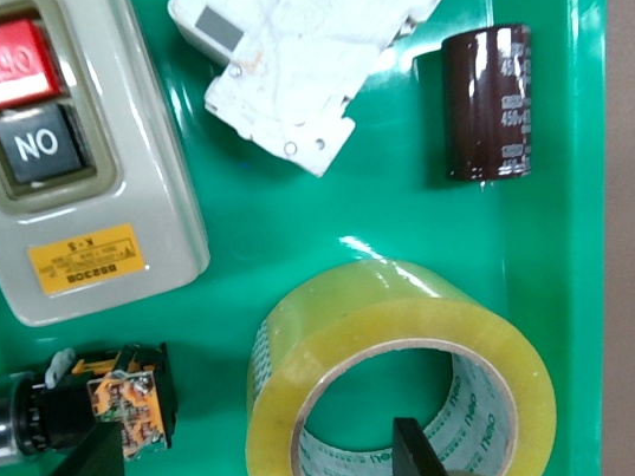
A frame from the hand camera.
- Is a leftward move in the image the correct choice for getting from the white breaker at x=286, y=62 to the dark capacitor at x=486, y=104?
- no
- If an outpainting tool extended the scene outward past the dark capacitor at x=486, y=104, away from the white breaker at x=286, y=62, which border would grow, left or right?
- right
- To put the grey switch box at x=47, y=143 at the image centre by sliding the object itself, should it move right or left?
- right
